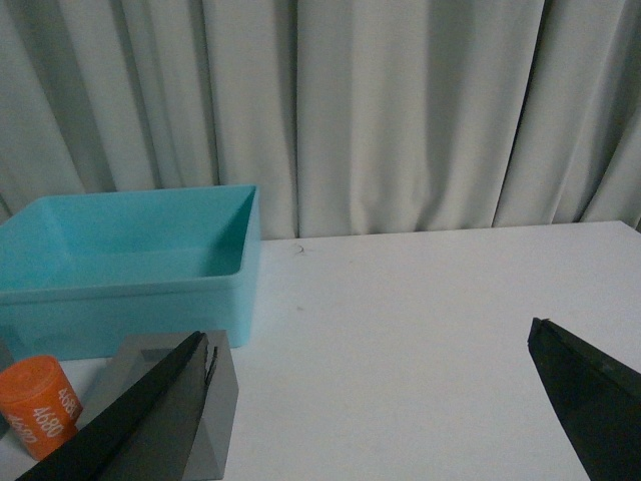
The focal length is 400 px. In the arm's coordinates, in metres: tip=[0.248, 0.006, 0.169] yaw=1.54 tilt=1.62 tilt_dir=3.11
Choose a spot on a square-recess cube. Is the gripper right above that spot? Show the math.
Square-recess cube: pixel (215, 402)
Spot straight below the gripper: below the image
Offset right in the image ≈ -0.102 m
Offset up in the image ≈ 0.152 m
Image right, in the arm's axes = (cos(yaw), sin(yaw)) = (cos(1.54), sin(1.54)) = (0.031, 1.000)
Image up, in the arm's axes = (-sin(yaw), cos(yaw)) = (-1.000, 0.031)
Move = offset right * image right + offset up * image up = -0.102 * (0.031, 1.000) + 0.152 * (-1.000, 0.031) = (-0.155, -0.097) m
New position = tip + move = (0.248, 0.006) + (-0.155, -0.097) = (0.093, -0.091) m
Length of the move = sqrt((-0.155)^2 + (-0.097)^2) = 0.183 m
Lined up (within 0.02 m)? 0.183 >= 0.02, so no
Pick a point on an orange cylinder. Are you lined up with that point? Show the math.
Orange cylinder: pixel (40, 406)
Spot straight below the gripper: below the image
Offset right in the image ≈ -0.231 m
Offset up in the image ≈ 0.134 m
Image right, in the arm's axes = (cos(yaw), sin(yaw)) = (cos(1.54), sin(1.54)) = (0.031, 1.000)
Image up, in the arm's axes = (-sin(yaw), cos(yaw)) = (-1.000, 0.031)
Move = offset right * image right + offset up * image up = -0.231 * (0.031, 1.000) + 0.134 * (-1.000, 0.031) = (-0.141, -0.227) m
New position = tip + move = (0.248, 0.006) + (-0.141, -0.227) = (0.107, -0.221) m
Length of the move = sqrt((-0.141)^2 + (-0.227)^2) = 0.267 m
Lined up (within 0.02 m)? 0.267 >= 0.02, so no
